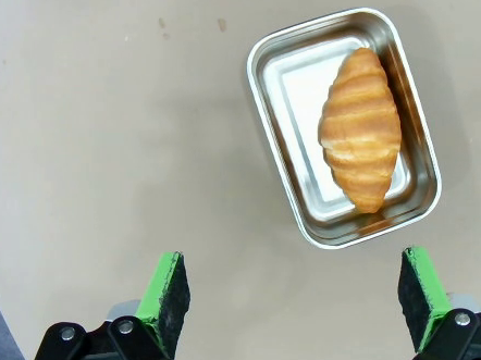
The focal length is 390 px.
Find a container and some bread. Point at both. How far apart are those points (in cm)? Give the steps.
Container: at (294, 63), depth ≈ 35.6 cm
Bread: at (359, 126), depth ≈ 32.2 cm
Offset across the image ≈ 8.0 cm
Depth offset = 35.6 - 32.2 = 3.4 cm
Total distance = sqrt(offset across the image^2 + depth offset^2) = sqrt(8.0^2 + 3.4^2) = 8.7 cm
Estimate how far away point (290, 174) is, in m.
0.364
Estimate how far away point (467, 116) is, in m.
0.366
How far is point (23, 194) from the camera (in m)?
0.365
